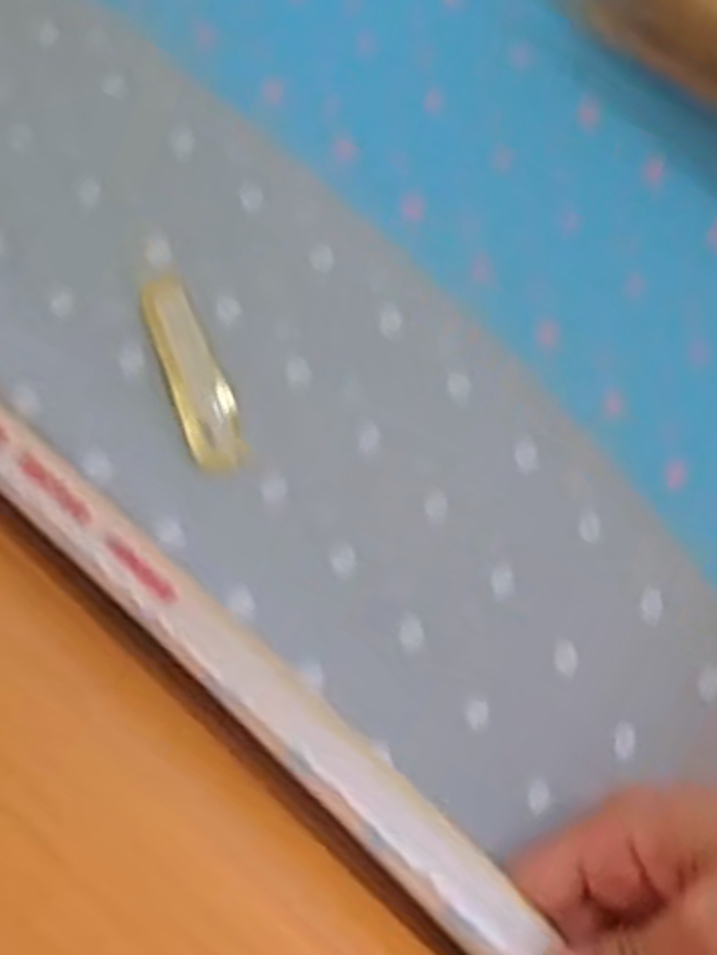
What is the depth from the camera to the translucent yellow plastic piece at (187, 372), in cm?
38.2
